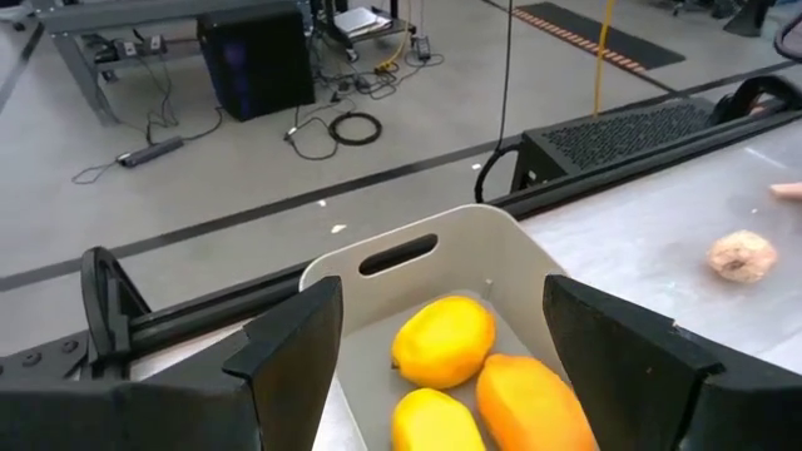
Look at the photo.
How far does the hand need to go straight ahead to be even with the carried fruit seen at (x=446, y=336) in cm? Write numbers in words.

Eleven centimetres.

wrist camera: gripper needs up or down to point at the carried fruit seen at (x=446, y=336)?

Down.

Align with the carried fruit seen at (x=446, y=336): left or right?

Right.

